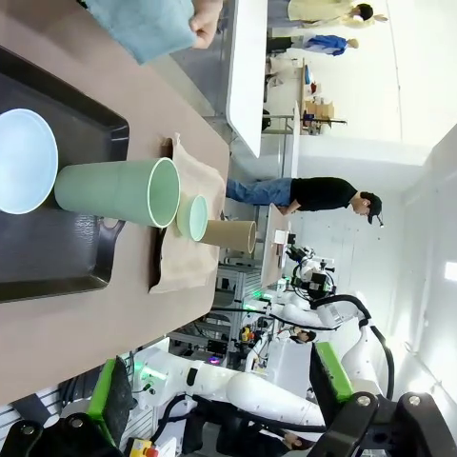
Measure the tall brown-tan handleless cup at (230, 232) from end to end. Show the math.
Physical size ≈ 13.3 cm
Opposite edges: (207, 227), (255, 238)
Size in pixels = sqrt((255 - 207)^2 + (238 - 227)^2) = 49 px
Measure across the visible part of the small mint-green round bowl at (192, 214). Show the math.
Physical size ≈ 10.6 cm
Opposite edges: (191, 196), (191, 239)
Size in pixels = 239 - 196 = 43 px
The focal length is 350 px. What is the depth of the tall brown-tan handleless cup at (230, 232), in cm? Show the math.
Distance from the camera = focal length * physical size / size in pixels = 350 * 13.3 / 49 = 95.0 cm
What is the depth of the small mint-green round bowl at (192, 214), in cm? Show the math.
Distance from the camera = focal length * physical size / size in pixels = 350 * 10.6 / 43 = 86.3 cm
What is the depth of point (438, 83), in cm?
335.6
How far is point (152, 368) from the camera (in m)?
1.048
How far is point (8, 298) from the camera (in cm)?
39.8
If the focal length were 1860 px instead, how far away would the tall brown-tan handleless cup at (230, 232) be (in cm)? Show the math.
Distance from the camera = focal length * physical size / size in pixels = 1860 * 13.3 / 49 = 504.9 cm
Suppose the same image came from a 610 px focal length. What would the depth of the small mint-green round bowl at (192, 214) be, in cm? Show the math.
Distance from the camera = focal length * physical size / size in pixels = 610 * 10.6 / 43 = 150.4 cm
